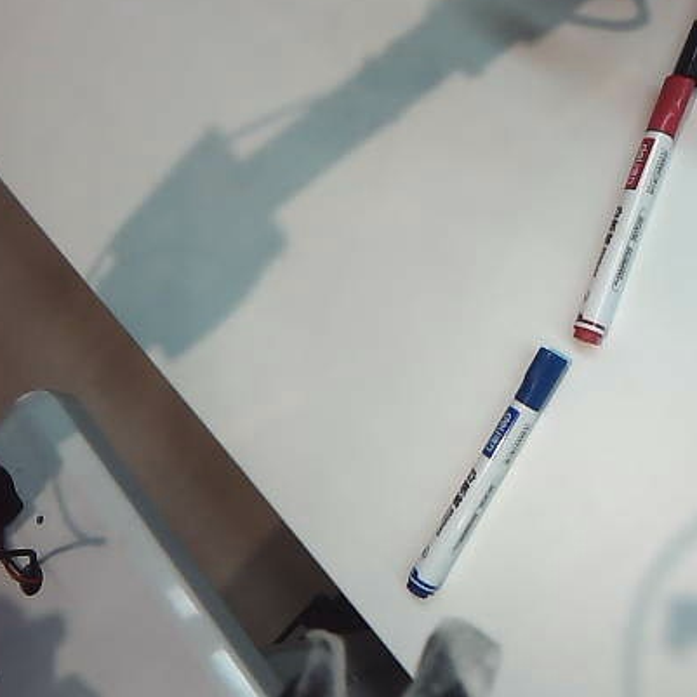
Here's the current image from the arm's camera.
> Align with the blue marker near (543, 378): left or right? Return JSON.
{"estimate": "right"}
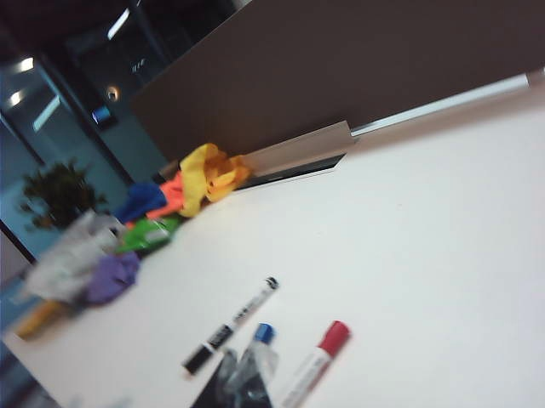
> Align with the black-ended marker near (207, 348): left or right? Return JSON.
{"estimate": "left"}
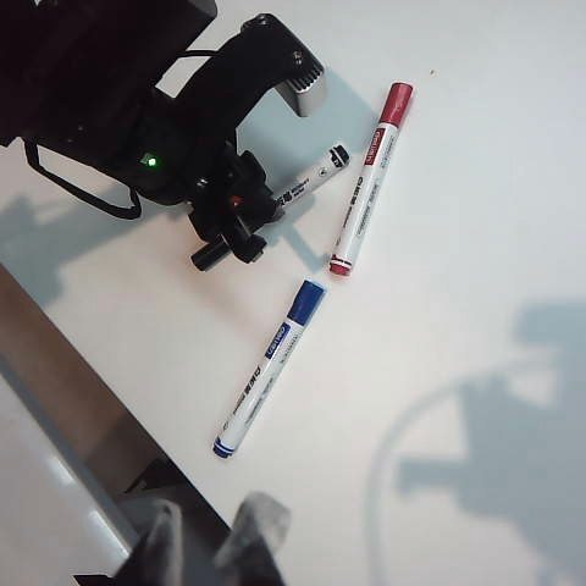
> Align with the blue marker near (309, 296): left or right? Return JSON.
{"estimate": "right"}
